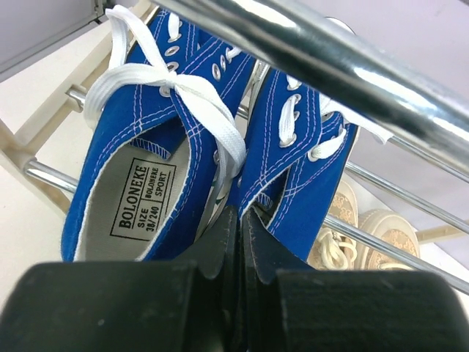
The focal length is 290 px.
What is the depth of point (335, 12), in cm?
30.4
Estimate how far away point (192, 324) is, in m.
0.036
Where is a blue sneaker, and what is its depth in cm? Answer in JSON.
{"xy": [165, 135], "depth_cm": 17.3}
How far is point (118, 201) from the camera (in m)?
0.166
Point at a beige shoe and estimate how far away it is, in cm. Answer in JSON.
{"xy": [386, 225], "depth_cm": 37.6}
